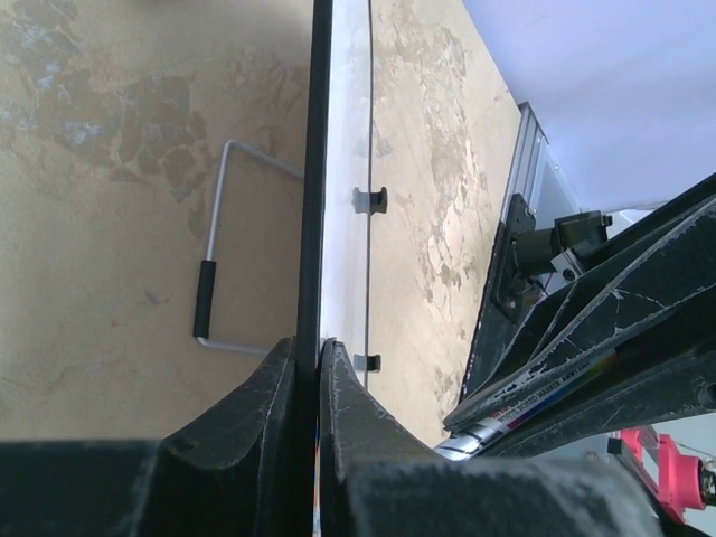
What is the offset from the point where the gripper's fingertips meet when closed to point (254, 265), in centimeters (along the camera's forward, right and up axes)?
(21.6, -6.4, 2.8)

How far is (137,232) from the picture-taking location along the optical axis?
0.296 m

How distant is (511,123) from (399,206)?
0.383 meters

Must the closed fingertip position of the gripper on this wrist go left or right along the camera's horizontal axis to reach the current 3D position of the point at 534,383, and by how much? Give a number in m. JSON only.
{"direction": "right", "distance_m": 0.075}

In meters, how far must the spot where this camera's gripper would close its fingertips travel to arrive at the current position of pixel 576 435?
0.092

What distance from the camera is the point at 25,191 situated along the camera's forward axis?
0.251 meters

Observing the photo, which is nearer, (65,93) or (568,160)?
(65,93)

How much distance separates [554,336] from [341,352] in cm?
9.8

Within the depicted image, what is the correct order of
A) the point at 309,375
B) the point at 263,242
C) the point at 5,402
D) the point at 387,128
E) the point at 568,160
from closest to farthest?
the point at 309,375
the point at 5,402
the point at 263,242
the point at 387,128
the point at 568,160

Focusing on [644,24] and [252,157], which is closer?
[252,157]

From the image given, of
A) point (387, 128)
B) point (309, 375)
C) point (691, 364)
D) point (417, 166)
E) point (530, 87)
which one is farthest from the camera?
point (530, 87)

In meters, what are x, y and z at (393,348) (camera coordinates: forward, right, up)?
(0.481, 0.034, -0.080)

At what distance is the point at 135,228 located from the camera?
297mm

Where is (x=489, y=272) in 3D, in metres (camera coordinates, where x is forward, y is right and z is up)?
(0.661, 0.177, -0.005)

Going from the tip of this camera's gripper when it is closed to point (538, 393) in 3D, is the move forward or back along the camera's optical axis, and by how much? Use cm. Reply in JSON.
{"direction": "forward", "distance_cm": 2.0}

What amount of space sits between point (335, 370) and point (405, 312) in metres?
0.394

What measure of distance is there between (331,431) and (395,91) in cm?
51.7

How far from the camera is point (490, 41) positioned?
773mm

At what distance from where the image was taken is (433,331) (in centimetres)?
54.0

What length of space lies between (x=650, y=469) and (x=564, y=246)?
2.346ft

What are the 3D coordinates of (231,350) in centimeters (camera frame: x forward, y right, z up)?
(33.8, -9.1, -5.8)

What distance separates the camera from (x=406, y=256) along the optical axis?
20.48 inches

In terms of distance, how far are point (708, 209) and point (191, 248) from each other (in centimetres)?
28.2

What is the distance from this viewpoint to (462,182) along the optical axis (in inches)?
25.14

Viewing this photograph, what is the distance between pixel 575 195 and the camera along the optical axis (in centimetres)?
97.5

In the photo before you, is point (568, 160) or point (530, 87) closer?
point (530, 87)

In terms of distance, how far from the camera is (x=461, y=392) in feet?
1.864
